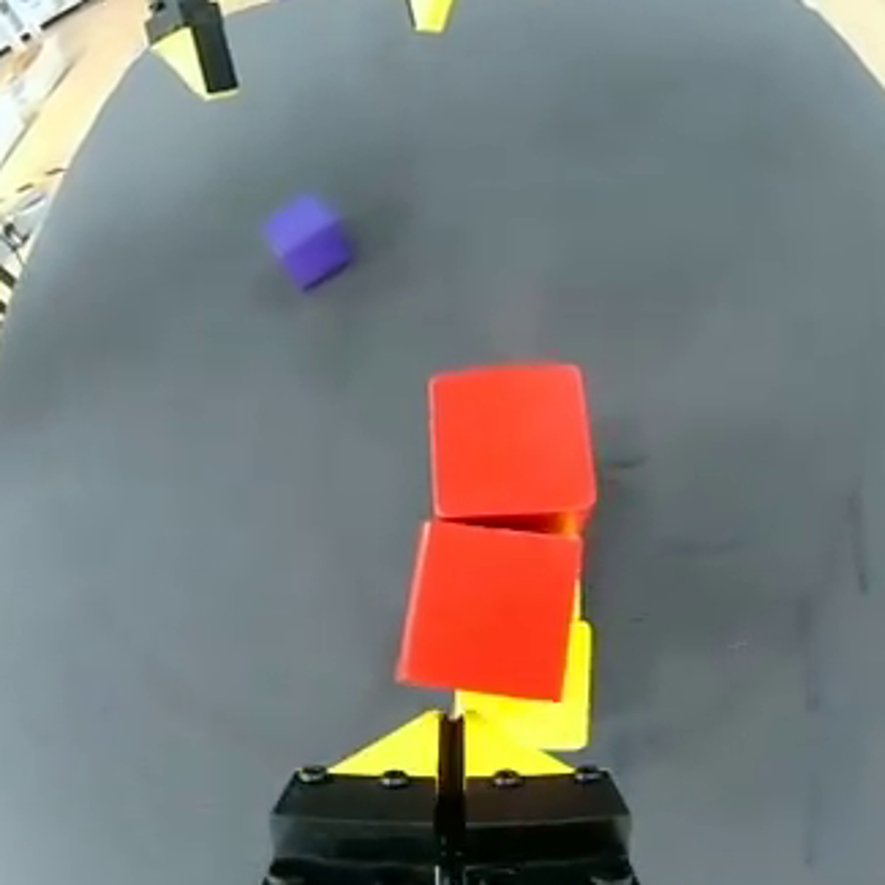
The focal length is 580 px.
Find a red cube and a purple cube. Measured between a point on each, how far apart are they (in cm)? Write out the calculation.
Red cube: pixel (494, 589), depth ≈ 10.3 cm
Purple cube: pixel (306, 235), depth ≈ 23.6 cm
Gap across the image ≈ 16.1 cm
Depth gap = 23.6 - 10.3 = 13.3 cm
Straight-line distance = √(gap across the image² + depth gap²) = √(16.1² + 13.3²) = 20.9 cm
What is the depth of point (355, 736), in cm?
21.0
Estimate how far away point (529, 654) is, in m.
0.10
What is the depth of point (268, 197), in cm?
28.5
